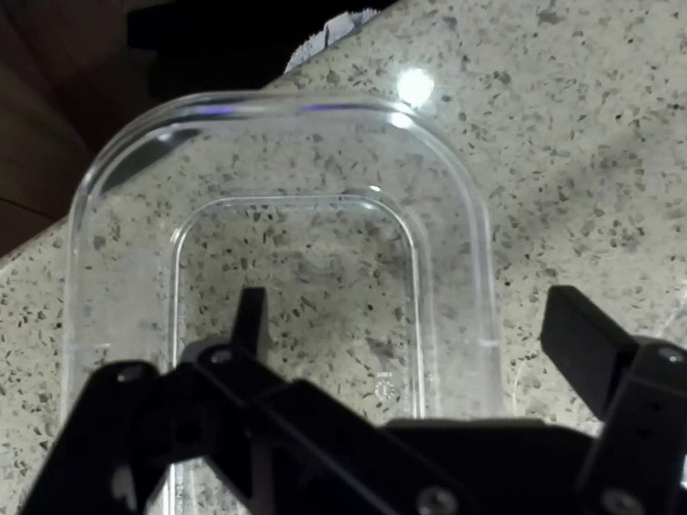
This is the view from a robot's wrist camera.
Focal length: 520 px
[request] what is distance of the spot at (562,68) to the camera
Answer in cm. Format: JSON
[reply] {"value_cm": 23}
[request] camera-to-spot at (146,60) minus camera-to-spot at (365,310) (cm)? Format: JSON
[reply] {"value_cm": 88}
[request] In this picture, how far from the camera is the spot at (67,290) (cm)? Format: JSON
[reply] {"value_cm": 21}
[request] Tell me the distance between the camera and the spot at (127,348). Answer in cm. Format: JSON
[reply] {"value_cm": 21}
